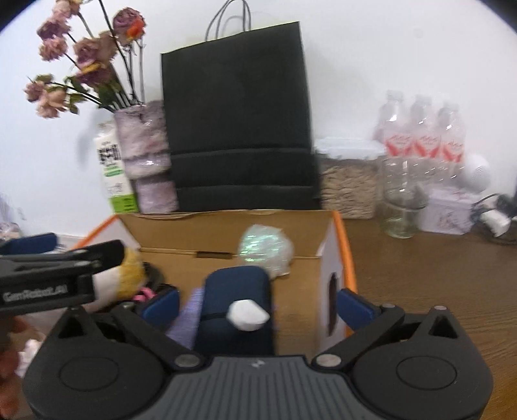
Q1. Suppose a drawer is sized exactly for the white blob. Could the iridescent crinkly ball go in it?
A1. No

Q2. To photograph it on a seamless paper sweep, which of the white blob or the iridescent crinkly ball would need the shorter sheet?
A2. The white blob

